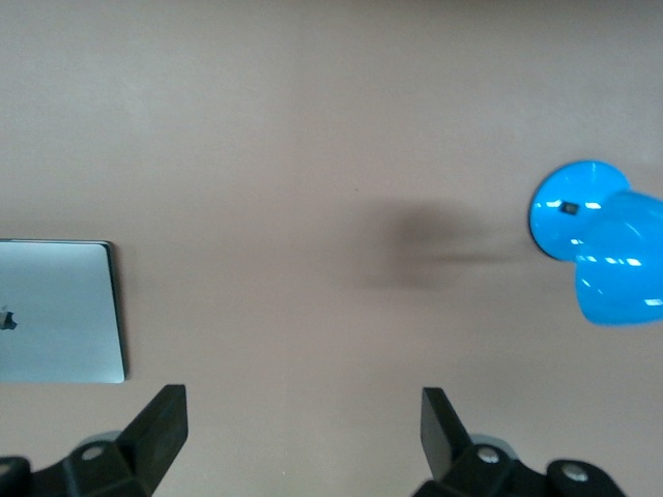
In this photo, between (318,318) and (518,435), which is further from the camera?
(518,435)

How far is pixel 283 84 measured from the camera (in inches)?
19.62

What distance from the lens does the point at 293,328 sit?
1.898ft

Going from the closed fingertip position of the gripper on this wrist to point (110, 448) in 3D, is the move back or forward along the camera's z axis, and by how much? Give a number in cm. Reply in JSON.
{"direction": "back", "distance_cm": 5.9}

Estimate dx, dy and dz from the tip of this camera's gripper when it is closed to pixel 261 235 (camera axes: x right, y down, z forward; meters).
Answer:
(-0.087, -0.079, 0.379)

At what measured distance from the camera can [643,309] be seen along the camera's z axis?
0.315 metres

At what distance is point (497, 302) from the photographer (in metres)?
0.582

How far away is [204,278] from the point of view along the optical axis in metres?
0.554

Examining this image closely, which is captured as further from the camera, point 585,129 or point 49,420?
point 49,420

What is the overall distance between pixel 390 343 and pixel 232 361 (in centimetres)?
23.3

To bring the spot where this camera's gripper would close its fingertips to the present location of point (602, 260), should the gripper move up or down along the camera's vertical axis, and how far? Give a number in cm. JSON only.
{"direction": "up", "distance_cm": 5.2}

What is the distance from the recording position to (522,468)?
106 millimetres

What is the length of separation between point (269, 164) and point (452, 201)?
249mm

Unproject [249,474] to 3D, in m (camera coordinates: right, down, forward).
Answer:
(-0.136, 0.360, 0.637)

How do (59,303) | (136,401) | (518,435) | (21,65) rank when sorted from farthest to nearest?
(518,435) > (136,401) > (59,303) > (21,65)

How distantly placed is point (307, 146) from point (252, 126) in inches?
2.90

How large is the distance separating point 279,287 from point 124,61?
13.51 inches

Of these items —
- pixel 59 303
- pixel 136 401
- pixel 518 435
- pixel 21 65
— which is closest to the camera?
pixel 21 65

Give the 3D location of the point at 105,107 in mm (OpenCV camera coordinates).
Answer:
(-286, -179, 496)

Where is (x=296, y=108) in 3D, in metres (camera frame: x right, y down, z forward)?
(-0.047, -0.180, 0.506)

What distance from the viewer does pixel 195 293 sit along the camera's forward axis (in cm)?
55.9

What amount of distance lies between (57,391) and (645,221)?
2.451ft

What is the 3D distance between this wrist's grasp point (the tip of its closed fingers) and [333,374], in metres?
0.453

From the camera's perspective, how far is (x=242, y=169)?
0.521 metres

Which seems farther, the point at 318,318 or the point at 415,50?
the point at 318,318

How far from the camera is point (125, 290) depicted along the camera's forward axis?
21.82 inches

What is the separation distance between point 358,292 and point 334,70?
11.59 inches
